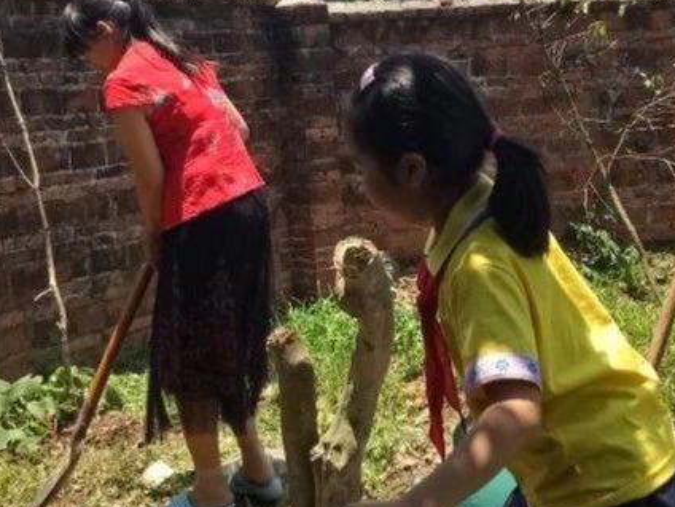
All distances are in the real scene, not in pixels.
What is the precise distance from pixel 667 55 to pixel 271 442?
390 centimetres

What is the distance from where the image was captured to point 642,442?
2.10 m

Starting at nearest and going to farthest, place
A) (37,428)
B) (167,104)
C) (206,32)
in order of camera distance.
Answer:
(167,104) < (37,428) < (206,32)

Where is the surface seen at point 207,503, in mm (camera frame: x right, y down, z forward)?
(-409, 786, 4236)

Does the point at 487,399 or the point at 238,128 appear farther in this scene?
the point at 238,128

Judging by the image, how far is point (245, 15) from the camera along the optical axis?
685 centimetres

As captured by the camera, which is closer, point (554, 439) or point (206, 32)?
point (554, 439)

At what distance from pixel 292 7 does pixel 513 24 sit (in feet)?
4.41

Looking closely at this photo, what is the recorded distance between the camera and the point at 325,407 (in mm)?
5210

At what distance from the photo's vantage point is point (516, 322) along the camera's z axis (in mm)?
1926

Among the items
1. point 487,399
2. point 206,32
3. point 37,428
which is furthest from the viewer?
point 206,32

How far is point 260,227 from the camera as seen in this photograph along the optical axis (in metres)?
4.09

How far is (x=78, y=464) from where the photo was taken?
4.86m

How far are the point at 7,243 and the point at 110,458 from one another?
122 cm

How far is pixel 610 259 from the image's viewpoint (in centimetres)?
734

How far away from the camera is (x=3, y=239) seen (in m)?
5.65

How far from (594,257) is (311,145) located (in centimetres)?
169

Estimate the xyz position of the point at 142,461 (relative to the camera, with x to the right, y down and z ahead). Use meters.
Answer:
(-0.71, 0.75, 4.87)

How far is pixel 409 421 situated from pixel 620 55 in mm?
3353

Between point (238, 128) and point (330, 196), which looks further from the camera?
point (330, 196)

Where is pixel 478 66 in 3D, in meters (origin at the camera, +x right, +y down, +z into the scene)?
(0.80, -1.06, 7.47)

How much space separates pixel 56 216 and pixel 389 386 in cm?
167

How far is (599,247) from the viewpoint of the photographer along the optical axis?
24.2 ft
